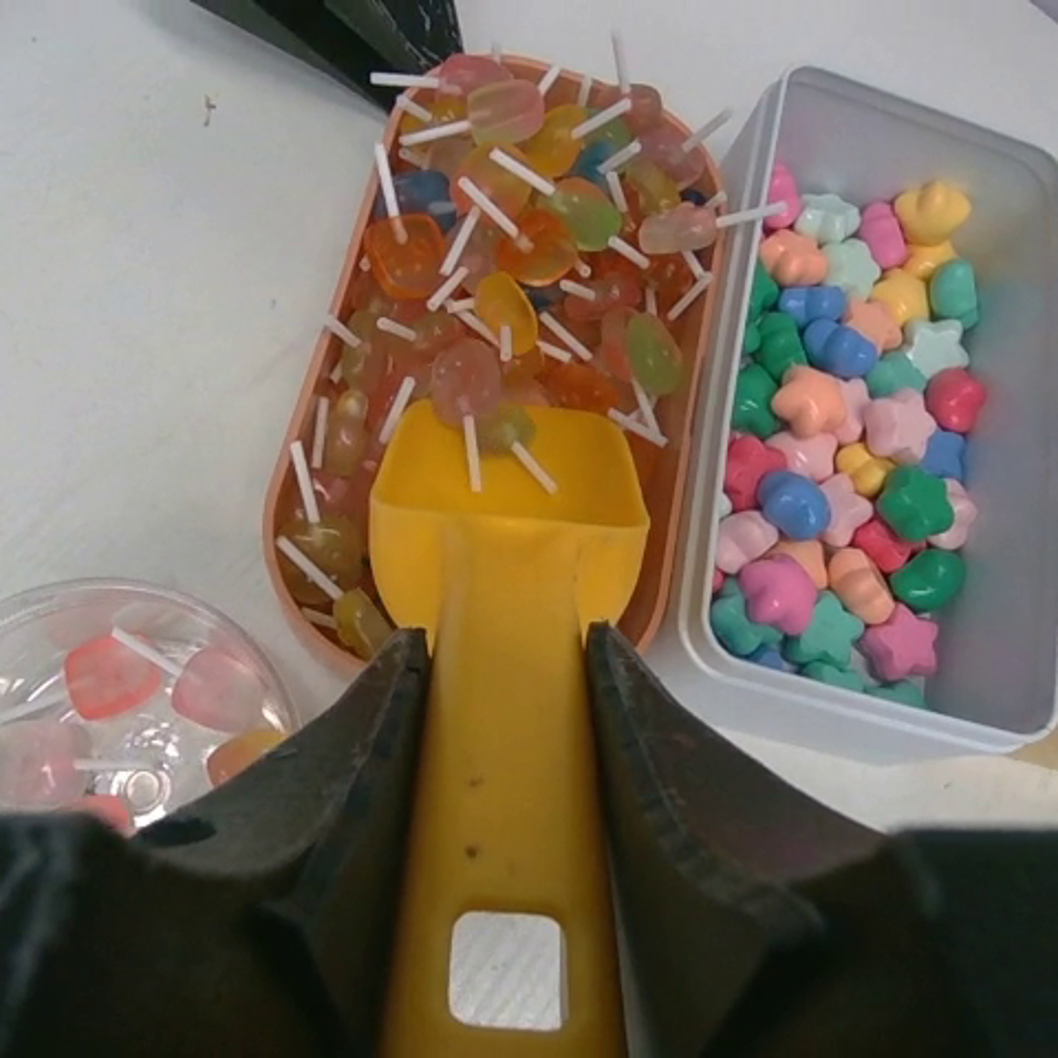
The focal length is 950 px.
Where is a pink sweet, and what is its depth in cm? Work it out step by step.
Position in the image: (902, 640)
Endpoints: (863, 649), (935, 637)
Apparent span = sqrt((935 - 863)^2 + (649 - 637)^2) = 73 px
Physical span: about 2.2 cm
Distance from the camera = focal length * physical span / apparent span = 950 * 2.2 / 73 = 28.6 cm
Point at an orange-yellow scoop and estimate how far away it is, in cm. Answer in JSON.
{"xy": [505, 563], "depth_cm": 15.2}
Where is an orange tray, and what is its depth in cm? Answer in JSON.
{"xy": [662, 461], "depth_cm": 26.3}
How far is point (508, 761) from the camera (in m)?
0.112
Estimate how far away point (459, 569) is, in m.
0.149
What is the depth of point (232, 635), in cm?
25.6
